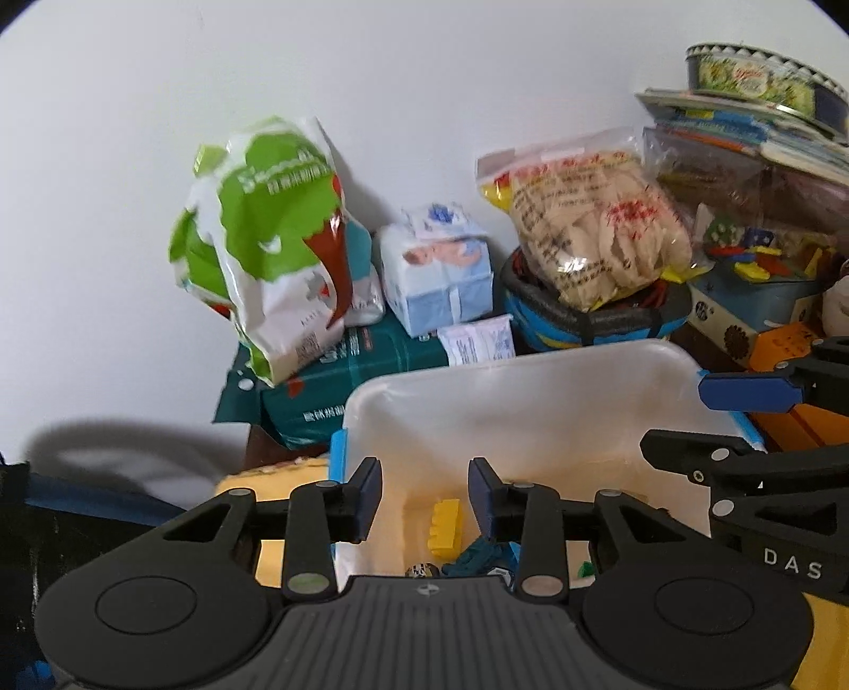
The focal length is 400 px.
Input: Reading the photo as a north-up map, which of the pale blue tissue pack at (438, 270) or the yellow toothed block at (445, 523) would you reach first when walking in from its southern edge?
Output: The yellow toothed block.
Input: Splitting the image down the middle and listing items per half, on which half's list, right or left, does the green-and-white bag at (271, 239) not appear?
Output: Right.
